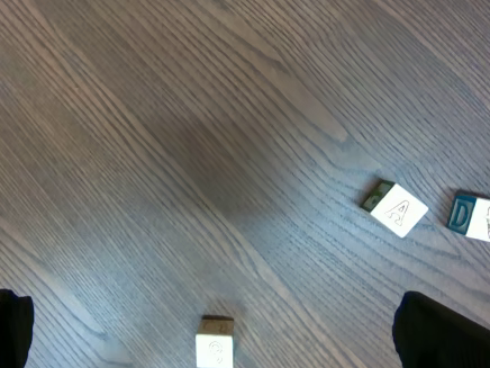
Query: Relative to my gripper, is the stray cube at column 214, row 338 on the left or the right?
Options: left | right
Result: right
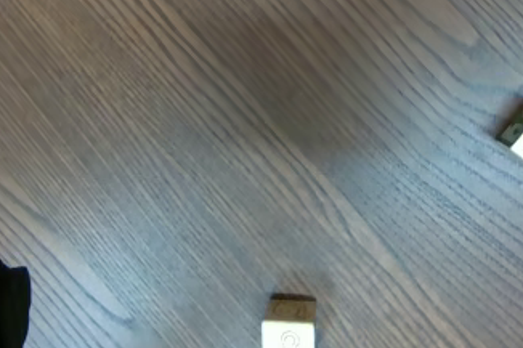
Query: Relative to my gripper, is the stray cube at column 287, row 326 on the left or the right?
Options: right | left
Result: right
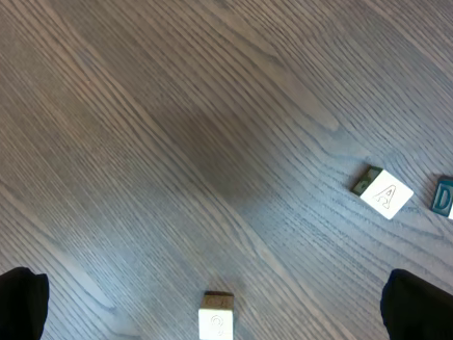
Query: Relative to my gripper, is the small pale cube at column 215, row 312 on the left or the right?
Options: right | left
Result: right
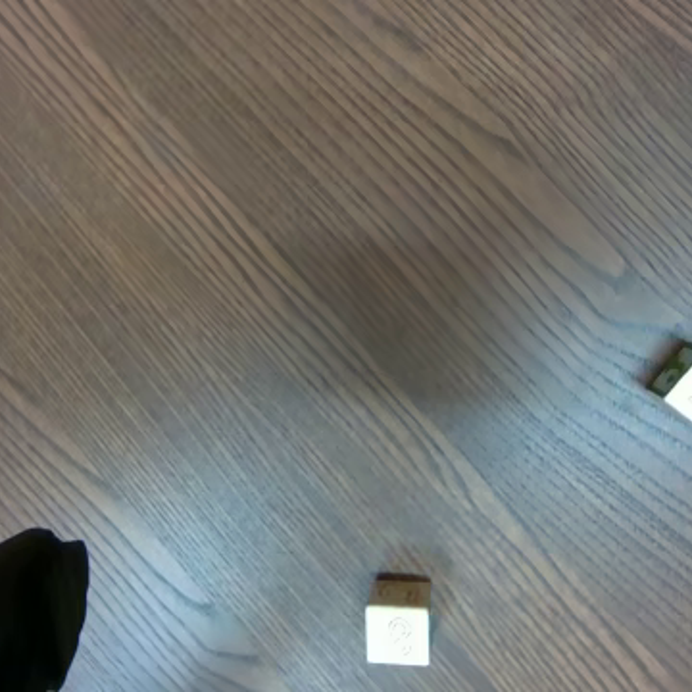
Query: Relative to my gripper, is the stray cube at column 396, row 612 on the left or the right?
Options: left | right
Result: right
